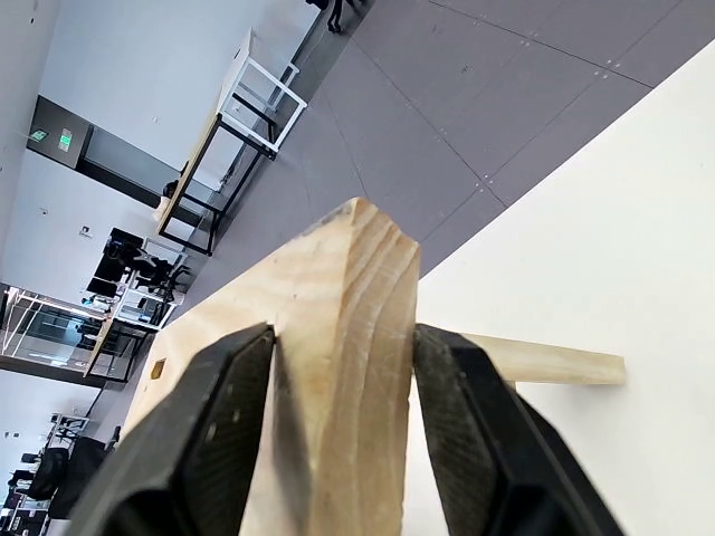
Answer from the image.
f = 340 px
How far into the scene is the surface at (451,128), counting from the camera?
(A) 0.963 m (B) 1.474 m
B

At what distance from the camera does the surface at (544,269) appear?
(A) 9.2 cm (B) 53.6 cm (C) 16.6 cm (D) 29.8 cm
D

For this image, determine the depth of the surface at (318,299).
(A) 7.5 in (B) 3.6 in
B

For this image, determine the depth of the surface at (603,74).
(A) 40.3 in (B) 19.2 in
A

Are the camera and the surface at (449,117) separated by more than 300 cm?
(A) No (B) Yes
A

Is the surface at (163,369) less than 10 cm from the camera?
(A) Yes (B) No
B

